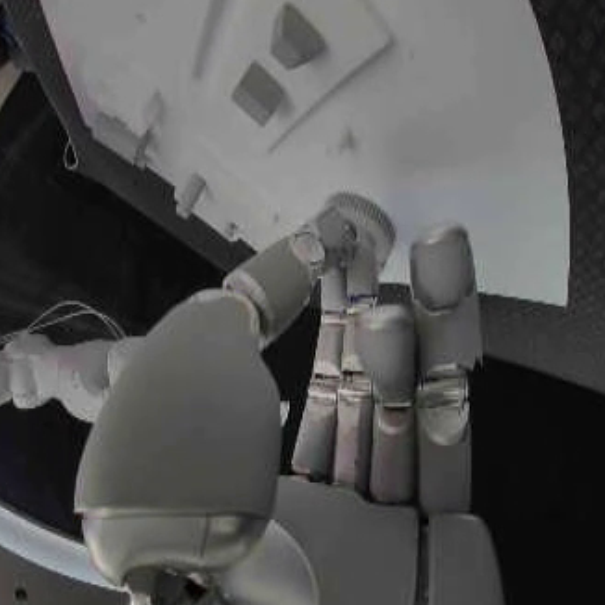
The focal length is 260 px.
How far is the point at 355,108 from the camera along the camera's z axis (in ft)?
0.37

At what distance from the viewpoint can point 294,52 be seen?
0.08 m

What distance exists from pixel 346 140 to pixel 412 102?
0.129 ft

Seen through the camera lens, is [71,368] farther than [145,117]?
Yes

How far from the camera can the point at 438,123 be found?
0.319 feet

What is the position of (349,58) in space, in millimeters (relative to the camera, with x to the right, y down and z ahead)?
(20, -80, 86)

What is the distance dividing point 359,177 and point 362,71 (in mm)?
65

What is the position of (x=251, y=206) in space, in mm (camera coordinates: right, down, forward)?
(-50, -77, 245)

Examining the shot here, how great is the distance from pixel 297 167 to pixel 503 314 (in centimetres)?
19.5

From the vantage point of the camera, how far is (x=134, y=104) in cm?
15.2

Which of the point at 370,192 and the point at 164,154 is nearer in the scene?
the point at 370,192

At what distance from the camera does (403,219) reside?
167mm

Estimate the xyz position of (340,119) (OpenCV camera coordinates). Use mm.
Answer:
(21, -79, 124)

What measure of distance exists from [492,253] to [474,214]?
33mm

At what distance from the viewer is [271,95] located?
0.11 meters

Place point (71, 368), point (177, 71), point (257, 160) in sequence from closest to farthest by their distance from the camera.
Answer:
point (177, 71)
point (257, 160)
point (71, 368)

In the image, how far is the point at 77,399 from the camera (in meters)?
0.29

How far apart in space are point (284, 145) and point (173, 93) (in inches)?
3.62

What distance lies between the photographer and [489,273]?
158 mm

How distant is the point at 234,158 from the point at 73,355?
370 millimetres

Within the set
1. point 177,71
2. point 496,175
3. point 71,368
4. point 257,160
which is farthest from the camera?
point 71,368

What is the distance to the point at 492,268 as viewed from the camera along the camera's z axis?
0.495ft

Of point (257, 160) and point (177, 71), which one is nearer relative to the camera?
point (177, 71)
